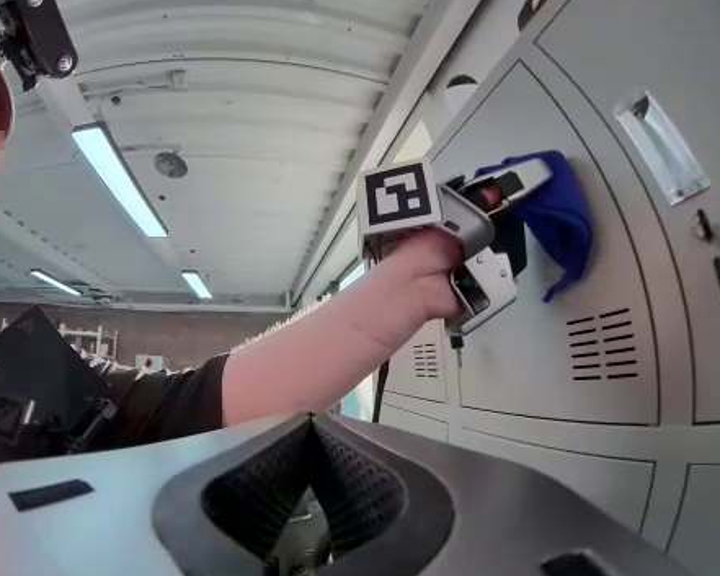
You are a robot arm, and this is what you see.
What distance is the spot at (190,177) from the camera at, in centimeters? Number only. 157.3
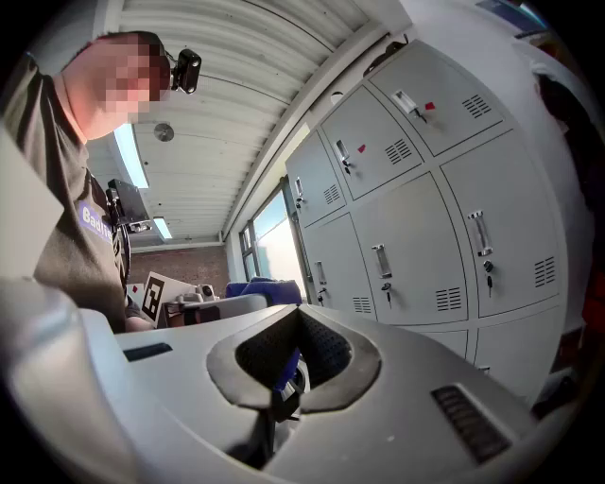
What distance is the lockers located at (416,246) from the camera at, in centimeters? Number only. 34.0
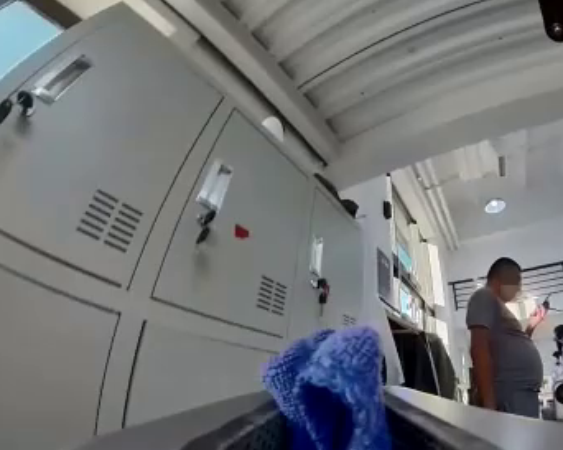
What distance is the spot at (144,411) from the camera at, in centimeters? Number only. 24.0
